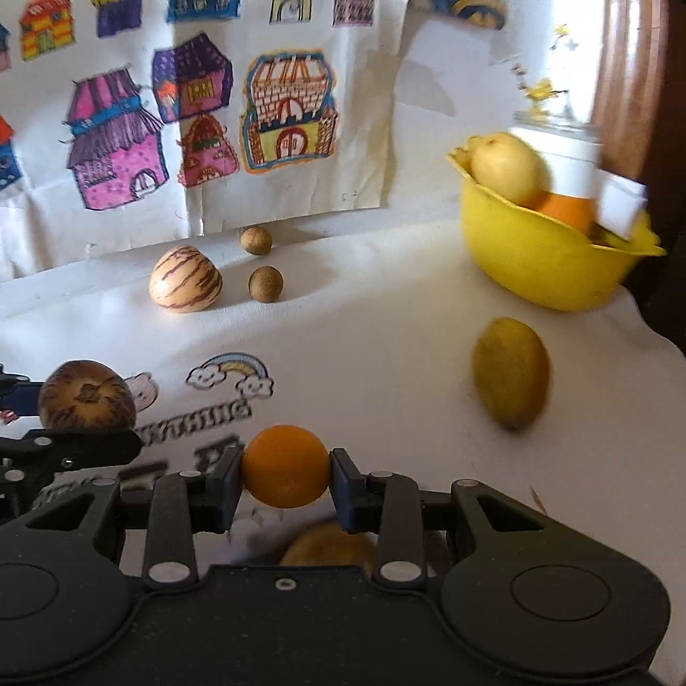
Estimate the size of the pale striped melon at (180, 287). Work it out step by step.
Actual span ≈ 4.7 cm
Edge pixels: (164, 308), (205, 257)
Span in the image = √((205 - 164)² + (308 - 257)²) = 65 px
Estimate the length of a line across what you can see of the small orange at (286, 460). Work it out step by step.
Actual span ≈ 2.9 cm
Edge pixels: (286, 425), (286, 508)
Span in the image = 508 - 425 = 83 px
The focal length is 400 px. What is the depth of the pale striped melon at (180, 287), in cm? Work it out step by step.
Distance = focal length · actual span / span in the image = 400 · 4.7 / 65 = 28.9 cm
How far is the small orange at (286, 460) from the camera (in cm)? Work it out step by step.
Distance = focal length · actual span / span in the image = 400 · 2.9 / 83 = 14.0 cm
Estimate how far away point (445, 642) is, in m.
0.038
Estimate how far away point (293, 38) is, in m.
0.219
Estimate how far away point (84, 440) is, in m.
0.144
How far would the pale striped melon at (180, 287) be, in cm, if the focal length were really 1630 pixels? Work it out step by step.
Distance = focal length · actual span / span in the image = 1630 · 4.7 / 65 = 117.9 cm
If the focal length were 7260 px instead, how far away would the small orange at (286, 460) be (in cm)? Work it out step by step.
Distance = focal length · actual span / span in the image = 7260 · 2.9 / 83 = 253.7 cm
